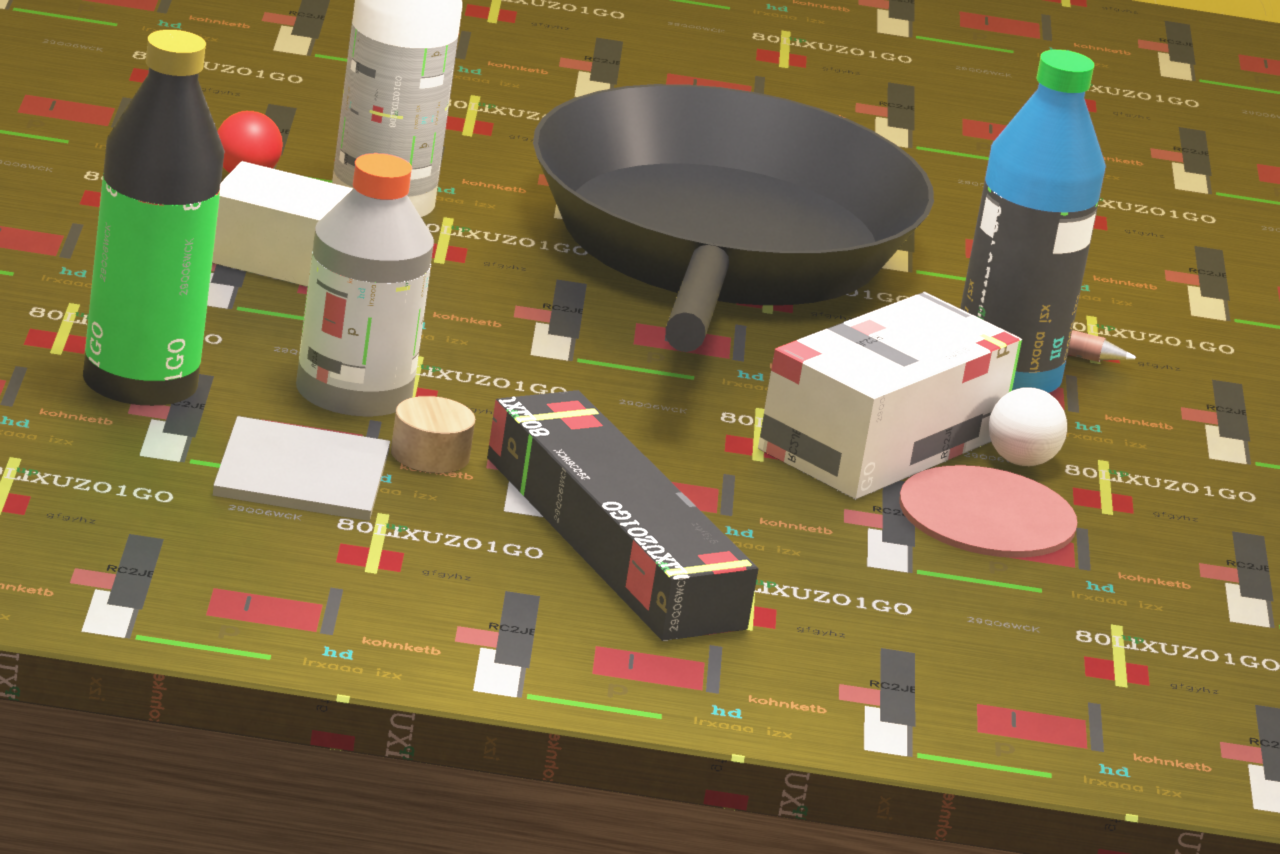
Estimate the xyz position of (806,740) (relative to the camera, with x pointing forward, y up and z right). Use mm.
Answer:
(2299, -152, 81)

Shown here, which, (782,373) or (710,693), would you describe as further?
(782,373)

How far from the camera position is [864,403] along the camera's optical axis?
2515mm

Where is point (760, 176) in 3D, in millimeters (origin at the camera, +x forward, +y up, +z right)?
(2901, 153, 74)

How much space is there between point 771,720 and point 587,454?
215mm

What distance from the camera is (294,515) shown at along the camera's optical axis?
243.0 cm

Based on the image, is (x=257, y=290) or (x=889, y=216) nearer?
(x=257, y=290)

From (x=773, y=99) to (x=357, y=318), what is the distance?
0.48 meters

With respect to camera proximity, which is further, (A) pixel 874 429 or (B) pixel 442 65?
(B) pixel 442 65

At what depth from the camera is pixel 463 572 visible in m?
2.40

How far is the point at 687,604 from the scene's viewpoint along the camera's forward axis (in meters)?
2.36

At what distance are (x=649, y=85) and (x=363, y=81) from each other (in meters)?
0.23

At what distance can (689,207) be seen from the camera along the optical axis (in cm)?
284.4

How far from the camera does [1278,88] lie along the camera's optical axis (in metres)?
3.17

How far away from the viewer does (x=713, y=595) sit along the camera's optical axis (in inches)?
93.23

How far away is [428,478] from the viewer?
97.96 inches

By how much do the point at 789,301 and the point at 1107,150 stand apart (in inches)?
14.59
